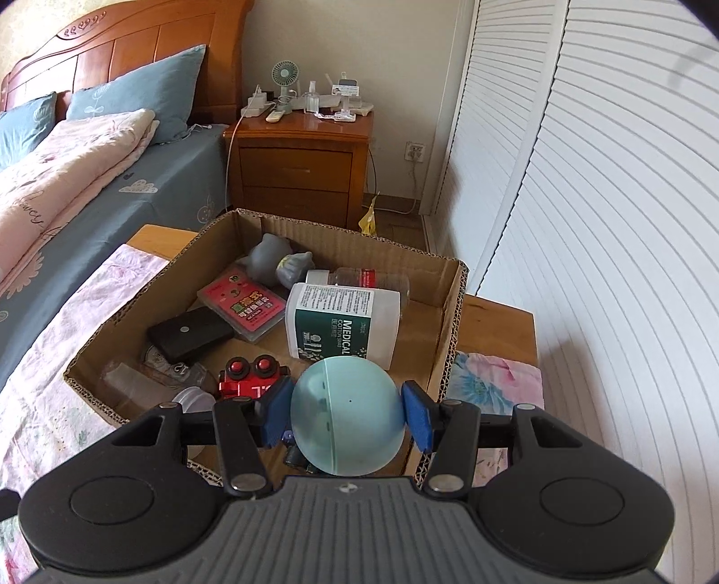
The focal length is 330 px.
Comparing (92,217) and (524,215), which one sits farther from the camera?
(92,217)

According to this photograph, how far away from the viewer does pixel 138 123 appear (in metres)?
0.774

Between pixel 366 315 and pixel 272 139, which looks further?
pixel 272 139

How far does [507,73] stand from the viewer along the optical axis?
613mm

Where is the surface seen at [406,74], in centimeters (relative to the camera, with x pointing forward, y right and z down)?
(106.9, 22.7, -91.7)

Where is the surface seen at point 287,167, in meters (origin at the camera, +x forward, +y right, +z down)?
(1.012, -0.197, -0.458)

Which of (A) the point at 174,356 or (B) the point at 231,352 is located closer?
(A) the point at 174,356

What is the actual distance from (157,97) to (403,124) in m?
0.963

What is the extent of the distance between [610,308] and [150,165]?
3.574 feet

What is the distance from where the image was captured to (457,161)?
44.00 inches

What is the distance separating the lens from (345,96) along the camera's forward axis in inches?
39.78

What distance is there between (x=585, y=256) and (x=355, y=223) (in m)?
0.883

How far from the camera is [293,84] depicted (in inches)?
40.24

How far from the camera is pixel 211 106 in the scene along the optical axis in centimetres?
100.6

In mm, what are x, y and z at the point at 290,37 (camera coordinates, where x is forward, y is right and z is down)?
(963, -224, -1047)

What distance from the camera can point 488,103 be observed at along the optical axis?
770 millimetres

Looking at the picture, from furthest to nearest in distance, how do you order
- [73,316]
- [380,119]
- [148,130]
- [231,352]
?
[380,119], [148,130], [73,316], [231,352]

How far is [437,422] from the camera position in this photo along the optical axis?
0.094 metres

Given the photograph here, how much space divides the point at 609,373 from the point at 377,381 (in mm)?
336

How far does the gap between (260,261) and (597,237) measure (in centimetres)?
40.5

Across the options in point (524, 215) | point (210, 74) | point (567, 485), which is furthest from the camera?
point (210, 74)

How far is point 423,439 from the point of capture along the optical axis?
97 millimetres

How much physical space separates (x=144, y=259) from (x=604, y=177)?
0.605 m
